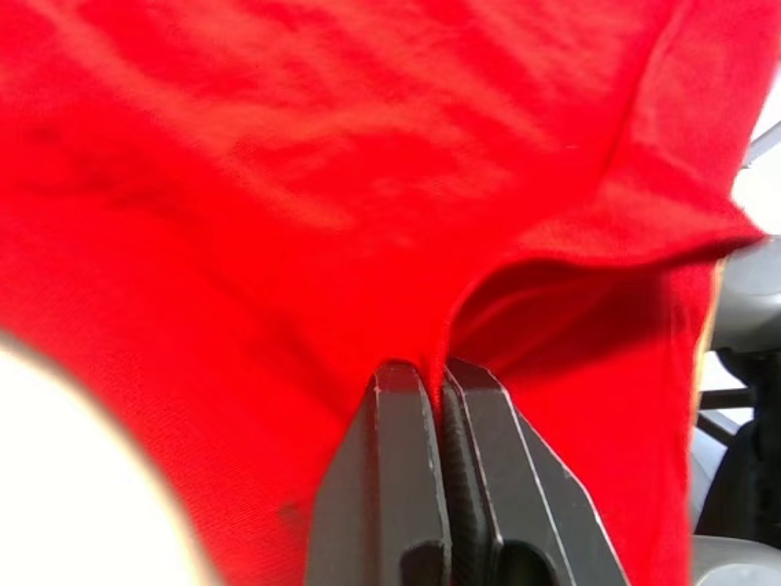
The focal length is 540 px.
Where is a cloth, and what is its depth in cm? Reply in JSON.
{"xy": [231, 205], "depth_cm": 11.9}
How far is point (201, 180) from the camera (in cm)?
12.1
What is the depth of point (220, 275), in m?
0.115
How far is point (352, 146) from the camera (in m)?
0.136
